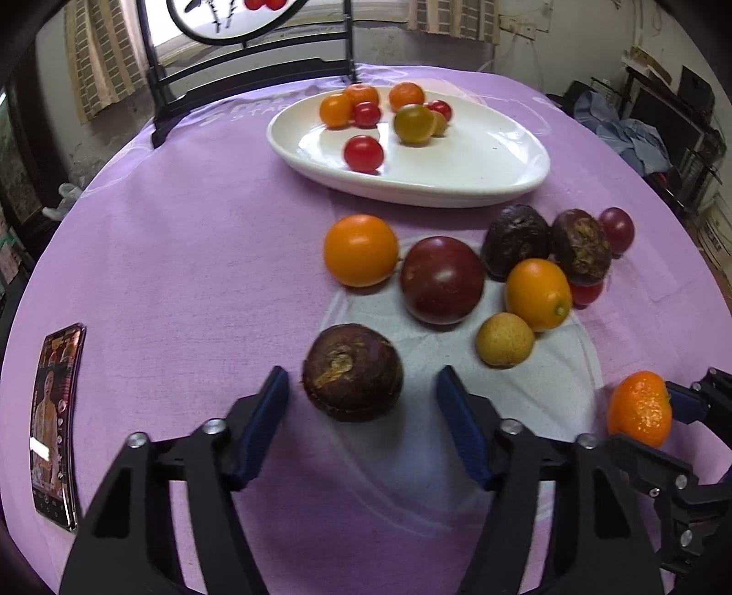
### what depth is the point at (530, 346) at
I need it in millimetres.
around 110 mm

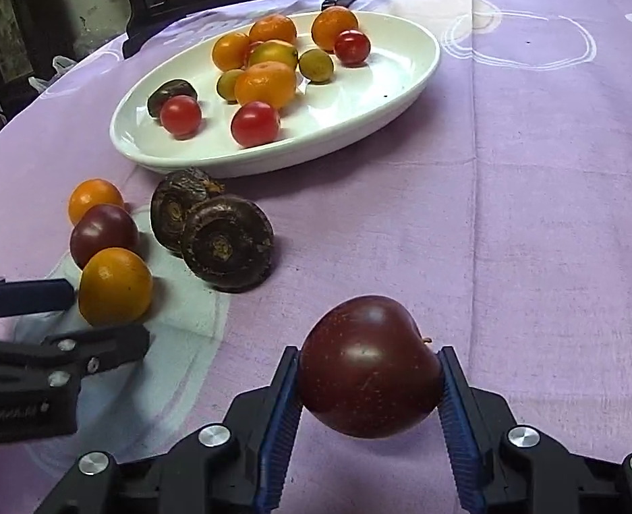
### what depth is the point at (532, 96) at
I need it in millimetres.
around 246 mm

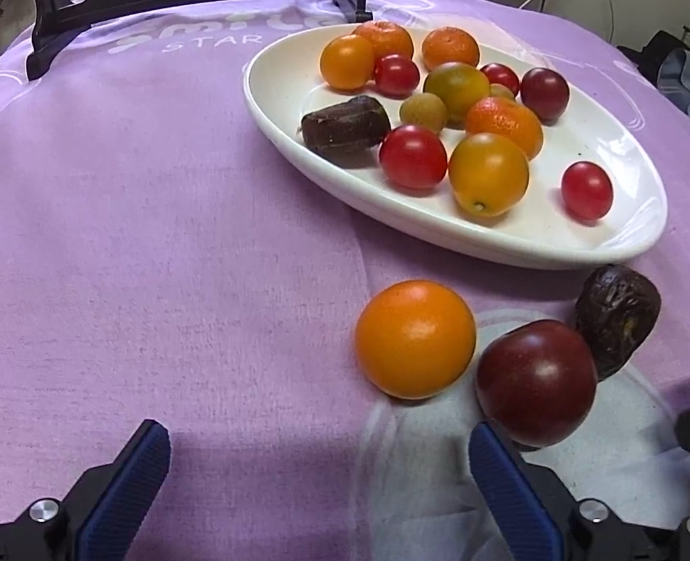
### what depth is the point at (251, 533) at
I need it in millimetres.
around 102 mm

